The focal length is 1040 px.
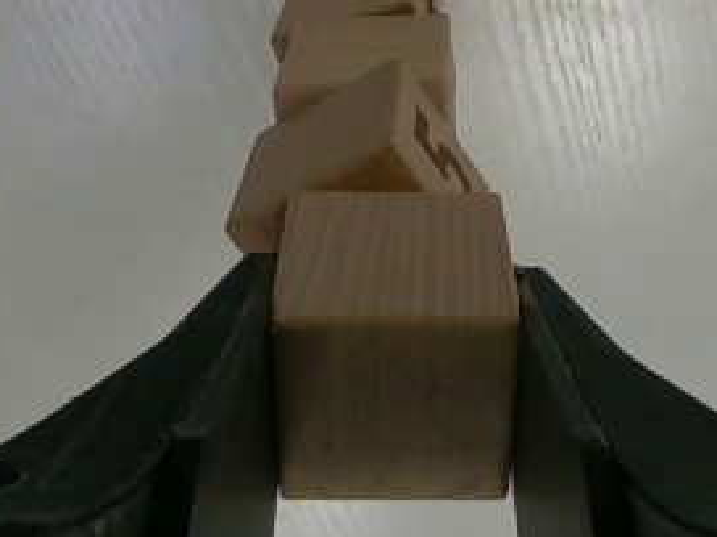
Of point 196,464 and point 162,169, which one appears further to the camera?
point 162,169

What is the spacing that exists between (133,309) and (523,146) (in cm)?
11.3

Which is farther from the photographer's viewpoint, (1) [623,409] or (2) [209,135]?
(2) [209,135]

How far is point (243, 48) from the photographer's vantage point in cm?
23.3

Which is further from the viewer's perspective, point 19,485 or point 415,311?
point 415,311

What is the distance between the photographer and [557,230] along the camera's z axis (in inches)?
10.07

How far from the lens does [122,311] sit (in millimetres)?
282

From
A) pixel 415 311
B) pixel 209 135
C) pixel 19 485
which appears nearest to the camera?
pixel 19 485

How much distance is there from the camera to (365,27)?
190 mm

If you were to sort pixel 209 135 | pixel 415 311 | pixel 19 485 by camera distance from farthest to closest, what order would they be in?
1. pixel 209 135
2. pixel 415 311
3. pixel 19 485

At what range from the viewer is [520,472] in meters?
0.127

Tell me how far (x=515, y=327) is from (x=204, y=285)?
0.164 meters

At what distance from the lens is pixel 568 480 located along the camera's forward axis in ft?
0.300

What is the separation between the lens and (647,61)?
0.745ft

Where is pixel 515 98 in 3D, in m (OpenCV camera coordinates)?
(0.036, -0.039, 0.235)

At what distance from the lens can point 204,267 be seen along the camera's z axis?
0.272 metres

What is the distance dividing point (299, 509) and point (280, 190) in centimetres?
19.0

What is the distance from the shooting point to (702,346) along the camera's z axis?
0.897ft

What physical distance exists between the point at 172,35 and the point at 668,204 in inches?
4.88

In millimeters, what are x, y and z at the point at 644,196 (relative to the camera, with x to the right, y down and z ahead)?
(69, -18, 248)

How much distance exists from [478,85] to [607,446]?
0.528 ft

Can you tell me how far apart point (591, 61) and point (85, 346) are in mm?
156

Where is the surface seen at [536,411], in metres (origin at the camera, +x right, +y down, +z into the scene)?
(0.019, 0.015, 0.112)
